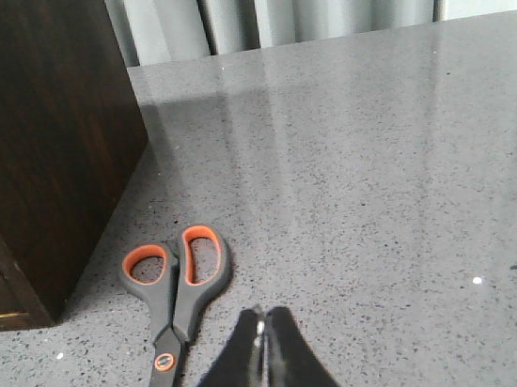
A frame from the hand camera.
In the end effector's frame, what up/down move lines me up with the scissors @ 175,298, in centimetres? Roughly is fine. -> 8 down
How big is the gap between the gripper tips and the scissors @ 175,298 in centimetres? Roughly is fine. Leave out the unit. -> 19
